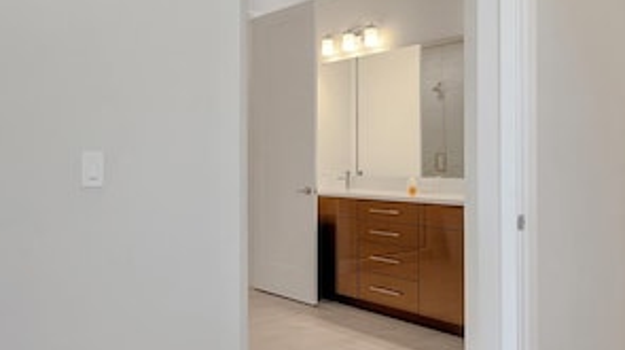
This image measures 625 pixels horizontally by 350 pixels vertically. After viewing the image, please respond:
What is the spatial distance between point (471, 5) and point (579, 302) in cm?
132

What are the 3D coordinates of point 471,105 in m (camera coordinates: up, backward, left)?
(0.27, -2.26, -0.57)

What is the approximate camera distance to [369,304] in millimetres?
4346

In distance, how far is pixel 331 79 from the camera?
17.1ft

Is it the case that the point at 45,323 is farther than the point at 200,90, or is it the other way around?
the point at 200,90

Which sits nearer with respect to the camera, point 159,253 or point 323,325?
point 159,253

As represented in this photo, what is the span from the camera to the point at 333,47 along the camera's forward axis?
524cm

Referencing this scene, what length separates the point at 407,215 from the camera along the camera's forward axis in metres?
3.98

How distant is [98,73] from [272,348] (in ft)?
6.92

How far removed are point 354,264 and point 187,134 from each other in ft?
8.30

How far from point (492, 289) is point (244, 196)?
0.96 metres

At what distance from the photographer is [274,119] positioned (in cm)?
463

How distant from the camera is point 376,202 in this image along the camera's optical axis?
4208 mm

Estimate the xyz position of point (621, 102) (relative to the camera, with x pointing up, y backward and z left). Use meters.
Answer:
(0.34, -2.91, -1.40)

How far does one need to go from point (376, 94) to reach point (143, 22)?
3.06 m

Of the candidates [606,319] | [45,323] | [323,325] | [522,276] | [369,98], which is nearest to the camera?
[45,323]

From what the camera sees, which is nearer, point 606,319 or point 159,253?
point 159,253

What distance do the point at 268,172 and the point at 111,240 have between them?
110 inches

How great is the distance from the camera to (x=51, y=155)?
1788 millimetres

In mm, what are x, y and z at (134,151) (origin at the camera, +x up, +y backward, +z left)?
(83, -1991, 632)

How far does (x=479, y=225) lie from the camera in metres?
2.25

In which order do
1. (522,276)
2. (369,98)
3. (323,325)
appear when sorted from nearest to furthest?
(522,276) < (323,325) < (369,98)

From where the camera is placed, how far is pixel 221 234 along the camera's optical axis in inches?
88.5
